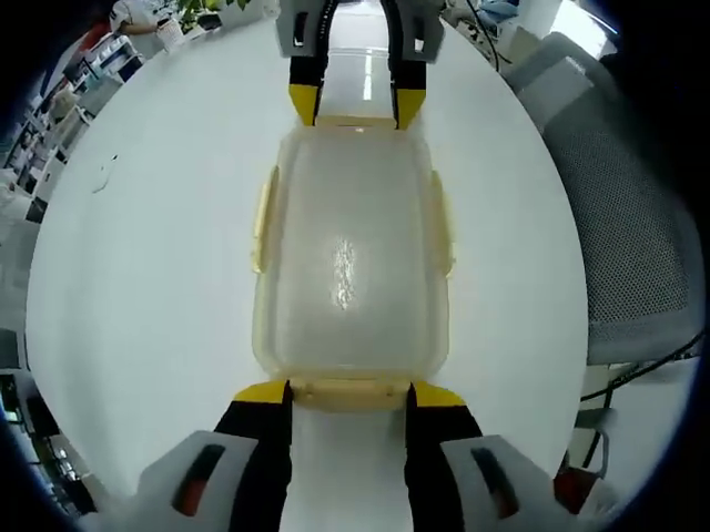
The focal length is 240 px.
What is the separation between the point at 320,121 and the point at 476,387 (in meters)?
0.225

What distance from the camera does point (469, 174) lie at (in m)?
0.158

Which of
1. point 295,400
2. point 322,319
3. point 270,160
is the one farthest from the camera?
point 270,160

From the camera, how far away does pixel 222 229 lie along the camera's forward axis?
0.148m

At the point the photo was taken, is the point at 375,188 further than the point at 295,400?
Yes

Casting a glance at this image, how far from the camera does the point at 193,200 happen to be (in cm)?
15.5

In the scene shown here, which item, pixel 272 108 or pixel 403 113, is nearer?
pixel 403 113

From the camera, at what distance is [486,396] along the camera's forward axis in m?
0.122

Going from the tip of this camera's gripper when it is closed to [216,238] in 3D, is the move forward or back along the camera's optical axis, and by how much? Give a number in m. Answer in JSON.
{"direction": "forward", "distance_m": 0.022}

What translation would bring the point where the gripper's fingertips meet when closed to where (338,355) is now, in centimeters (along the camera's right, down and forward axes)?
(-0.4, -0.7, -0.3)

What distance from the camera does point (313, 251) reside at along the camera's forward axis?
5.22 inches

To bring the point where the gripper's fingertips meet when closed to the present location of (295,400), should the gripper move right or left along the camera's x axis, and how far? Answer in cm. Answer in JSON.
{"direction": "left", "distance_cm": 2.6}

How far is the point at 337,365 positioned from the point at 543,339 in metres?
0.153

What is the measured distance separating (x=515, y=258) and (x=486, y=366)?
0.080 metres

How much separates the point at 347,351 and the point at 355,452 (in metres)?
0.069

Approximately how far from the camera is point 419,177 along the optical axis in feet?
0.494

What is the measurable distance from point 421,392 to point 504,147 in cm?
22.6

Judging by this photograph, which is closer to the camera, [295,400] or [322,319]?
[295,400]

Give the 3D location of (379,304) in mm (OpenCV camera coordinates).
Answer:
(15, 16, 127)

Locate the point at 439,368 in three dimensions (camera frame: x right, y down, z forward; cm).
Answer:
(5.3, 5.6, 12.7)

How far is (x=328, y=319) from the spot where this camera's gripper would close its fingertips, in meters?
0.028

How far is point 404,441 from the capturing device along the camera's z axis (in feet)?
0.383

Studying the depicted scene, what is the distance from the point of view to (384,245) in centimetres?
13.3

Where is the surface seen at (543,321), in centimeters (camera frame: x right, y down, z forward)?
(14.5, 3.6, 13.2)

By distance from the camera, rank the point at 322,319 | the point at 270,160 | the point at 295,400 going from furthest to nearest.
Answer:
1. the point at 270,160
2. the point at 322,319
3. the point at 295,400

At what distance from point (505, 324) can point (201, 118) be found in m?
0.352

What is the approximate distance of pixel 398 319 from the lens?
0.411 feet
